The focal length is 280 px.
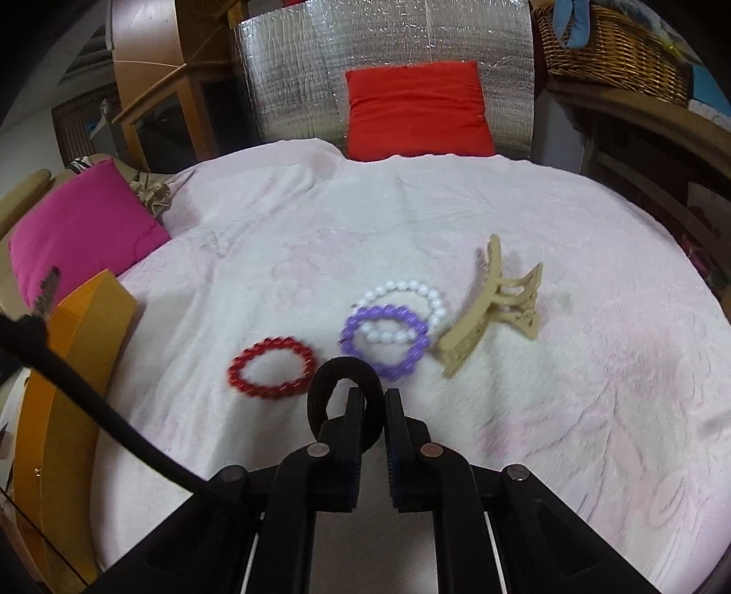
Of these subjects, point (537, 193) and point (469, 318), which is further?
point (537, 193)

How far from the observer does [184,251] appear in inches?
13.83

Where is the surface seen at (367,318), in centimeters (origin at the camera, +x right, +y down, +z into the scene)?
(-0.2, -0.2, 19.2)

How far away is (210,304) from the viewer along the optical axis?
25.1cm

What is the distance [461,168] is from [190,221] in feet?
1.906

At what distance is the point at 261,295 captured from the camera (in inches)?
9.58

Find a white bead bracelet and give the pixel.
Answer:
(411,292)

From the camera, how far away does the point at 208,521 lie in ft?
0.164

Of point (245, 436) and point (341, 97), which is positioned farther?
point (341, 97)

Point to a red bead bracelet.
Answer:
[271, 368]

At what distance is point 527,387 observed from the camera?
14.8 cm

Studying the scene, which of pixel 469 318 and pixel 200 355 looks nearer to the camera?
pixel 469 318

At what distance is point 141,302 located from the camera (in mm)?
281

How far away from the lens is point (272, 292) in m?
0.242

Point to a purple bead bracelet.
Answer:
(386, 341)

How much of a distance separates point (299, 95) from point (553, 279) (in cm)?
97.2

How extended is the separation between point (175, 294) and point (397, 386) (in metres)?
0.283

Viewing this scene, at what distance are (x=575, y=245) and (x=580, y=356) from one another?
16.1 centimetres

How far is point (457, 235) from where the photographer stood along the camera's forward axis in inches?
10.28

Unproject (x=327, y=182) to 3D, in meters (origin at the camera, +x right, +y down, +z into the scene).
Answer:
(-0.077, -0.254, 0.463)

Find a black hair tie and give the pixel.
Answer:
(319, 389)
